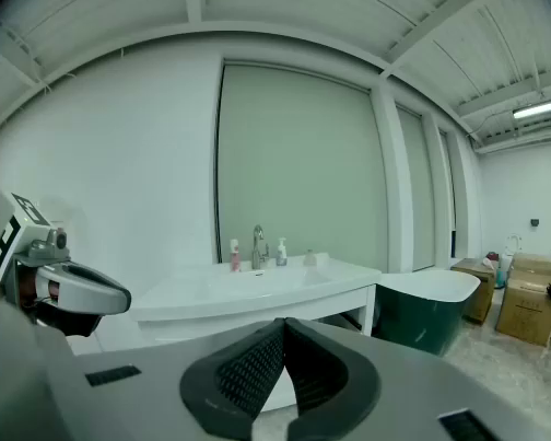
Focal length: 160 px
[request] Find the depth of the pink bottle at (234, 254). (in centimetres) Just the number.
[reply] 90.5
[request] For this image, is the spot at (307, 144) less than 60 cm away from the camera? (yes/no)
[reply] No.
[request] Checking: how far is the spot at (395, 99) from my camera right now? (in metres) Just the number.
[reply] 1.597
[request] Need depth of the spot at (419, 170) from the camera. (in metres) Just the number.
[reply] 1.702
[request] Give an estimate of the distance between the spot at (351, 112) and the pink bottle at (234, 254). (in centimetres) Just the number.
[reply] 177.1
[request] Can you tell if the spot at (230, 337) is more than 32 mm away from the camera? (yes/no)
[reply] Yes.
